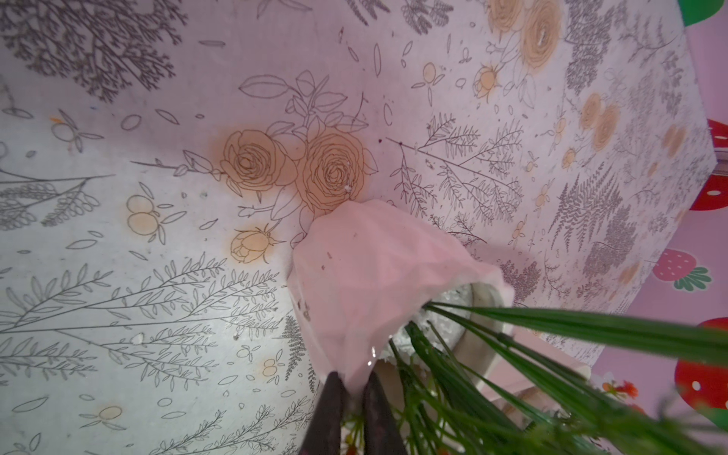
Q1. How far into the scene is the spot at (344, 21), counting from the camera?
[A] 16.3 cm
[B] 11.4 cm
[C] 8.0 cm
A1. [B]

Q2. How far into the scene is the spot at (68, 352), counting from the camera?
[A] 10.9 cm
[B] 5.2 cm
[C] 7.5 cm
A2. [A]

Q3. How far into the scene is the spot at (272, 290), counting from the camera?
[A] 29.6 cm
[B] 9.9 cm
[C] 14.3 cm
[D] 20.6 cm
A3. [C]

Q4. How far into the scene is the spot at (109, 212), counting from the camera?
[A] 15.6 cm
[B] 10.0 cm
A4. [B]

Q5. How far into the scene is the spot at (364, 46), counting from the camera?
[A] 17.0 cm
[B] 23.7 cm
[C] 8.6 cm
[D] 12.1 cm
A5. [D]

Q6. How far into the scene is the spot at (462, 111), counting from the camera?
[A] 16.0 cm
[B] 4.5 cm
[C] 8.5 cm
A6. [A]

